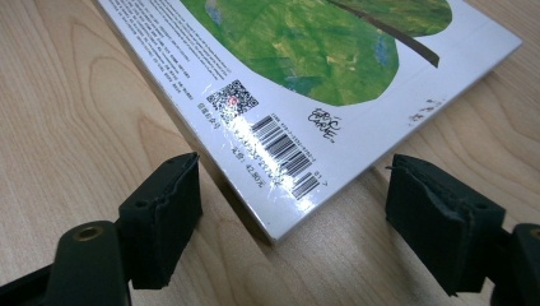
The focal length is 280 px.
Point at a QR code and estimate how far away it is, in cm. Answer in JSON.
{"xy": [233, 101], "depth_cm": 9.5}
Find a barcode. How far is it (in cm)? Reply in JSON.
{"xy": [289, 157], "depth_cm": 8.7}
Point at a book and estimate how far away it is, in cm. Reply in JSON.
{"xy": [301, 82], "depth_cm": 9.7}
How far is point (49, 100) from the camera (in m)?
0.123
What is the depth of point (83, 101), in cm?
12.2
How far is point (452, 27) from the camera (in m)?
0.116
